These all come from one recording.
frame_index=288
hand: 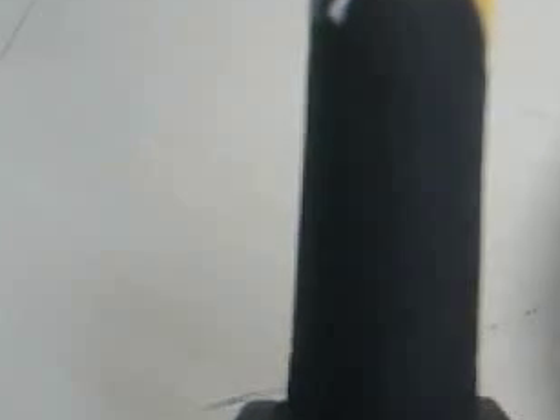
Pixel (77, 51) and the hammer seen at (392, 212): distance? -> My estimate is 460 mm.
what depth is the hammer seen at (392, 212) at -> Depth: 86 mm.
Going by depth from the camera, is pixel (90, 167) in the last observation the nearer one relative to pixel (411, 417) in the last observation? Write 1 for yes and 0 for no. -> 0
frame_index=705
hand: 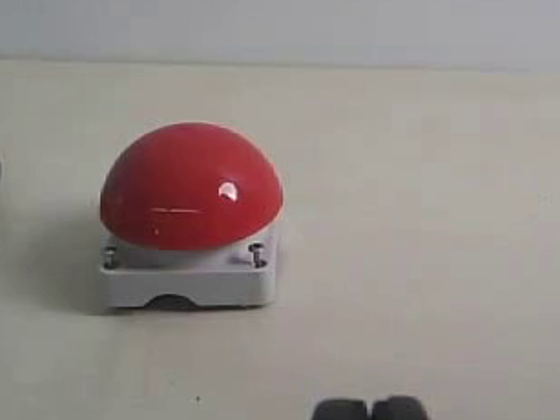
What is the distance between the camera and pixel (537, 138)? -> Roughly 582 mm.
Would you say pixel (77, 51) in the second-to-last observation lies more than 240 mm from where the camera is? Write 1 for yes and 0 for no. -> 1
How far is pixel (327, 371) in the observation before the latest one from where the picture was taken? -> Maybe 88 mm.
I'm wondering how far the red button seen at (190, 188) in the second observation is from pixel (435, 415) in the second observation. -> About 147 mm.
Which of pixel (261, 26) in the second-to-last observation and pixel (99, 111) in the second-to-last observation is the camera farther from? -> Pixel (99, 111) in the second-to-last observation is the more distant one.
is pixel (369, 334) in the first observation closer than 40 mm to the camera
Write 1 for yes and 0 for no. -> 0
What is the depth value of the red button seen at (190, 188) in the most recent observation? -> Looks like 411 mm.
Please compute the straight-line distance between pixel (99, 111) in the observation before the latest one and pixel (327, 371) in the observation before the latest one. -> Estimated: 404 mm.
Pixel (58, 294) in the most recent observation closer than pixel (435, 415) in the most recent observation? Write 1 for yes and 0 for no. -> 0
